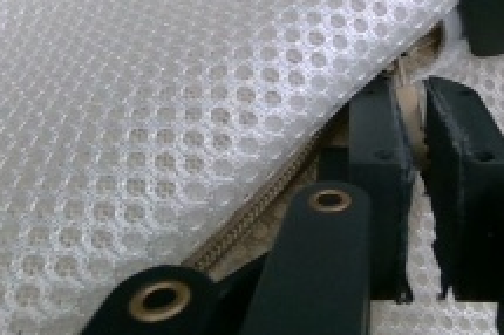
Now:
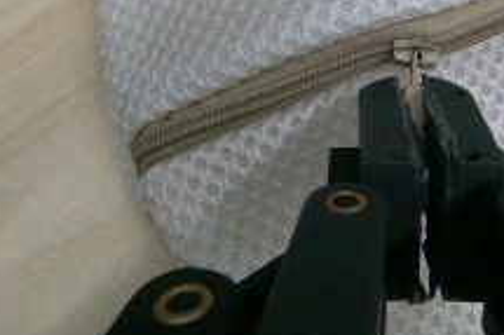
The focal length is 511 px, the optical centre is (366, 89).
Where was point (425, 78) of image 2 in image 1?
moved
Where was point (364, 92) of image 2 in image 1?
moved
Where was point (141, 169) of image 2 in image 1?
out of view
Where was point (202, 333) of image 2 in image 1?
on the gripper
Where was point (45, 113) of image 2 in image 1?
out of view
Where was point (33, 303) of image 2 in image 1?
out of view
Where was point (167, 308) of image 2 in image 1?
on the gripper
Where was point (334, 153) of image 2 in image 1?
on the gripper
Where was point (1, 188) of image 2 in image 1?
out of view
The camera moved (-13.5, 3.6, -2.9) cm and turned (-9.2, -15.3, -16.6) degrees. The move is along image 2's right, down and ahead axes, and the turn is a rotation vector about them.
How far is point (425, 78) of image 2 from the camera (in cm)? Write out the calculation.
Same point in image 1: it moved, so can't triangulate
Depth: about 9.9 cm
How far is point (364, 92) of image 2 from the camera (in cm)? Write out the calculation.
Same point in image 1: it moved, so can't triangulate
Depth: about 9.4 cm
